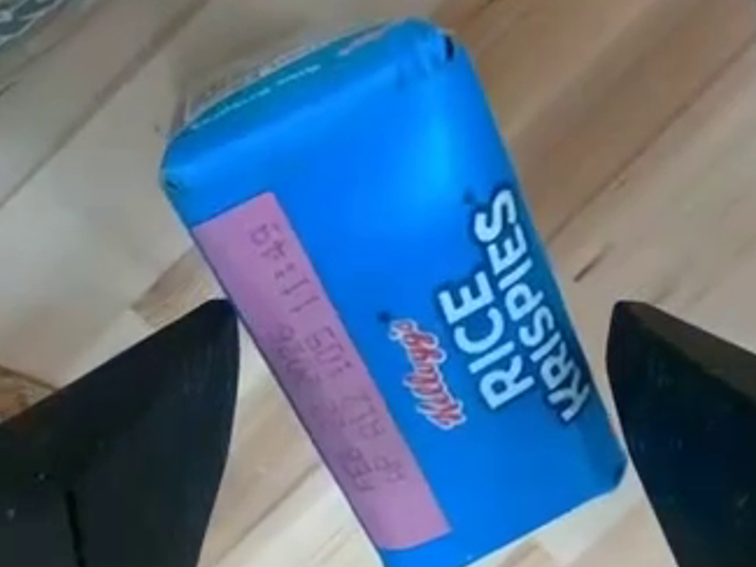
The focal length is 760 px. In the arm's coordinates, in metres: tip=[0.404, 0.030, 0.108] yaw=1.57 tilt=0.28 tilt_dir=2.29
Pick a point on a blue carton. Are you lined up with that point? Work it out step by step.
Blue carton: at (396, 307)
Going straight down, the gripper lands at: (425, 332)
Offset right in the picture ≈ -0.008 m
Offset up in the picture ≈ 0.009 m
Picture right, in the arm's axes = (cos(yaw), sin(yaw)) = (cos(1.57), sin(1.57)) = (0.001, 1.000)
Picture up, in the arm's axes = (-sin(yaw), cos(yaw)) = (-1.000, 0.001)
Move = offset right × picture right + offset up × picture up = -0.008 × (0.001, 1.000) + 0.009 × (-1.000, 0.001) = (-0.009, -0.008) m
Target = tip + move = (0.404, 0.030) + (-0.009, -0.008) = (0.395, 0.022) m
Length of the move = √((-0.009)² + (-0.008)²) = 0.012 m
Lined up (within 0.02 m)? 0.012 < 0.02, so yes
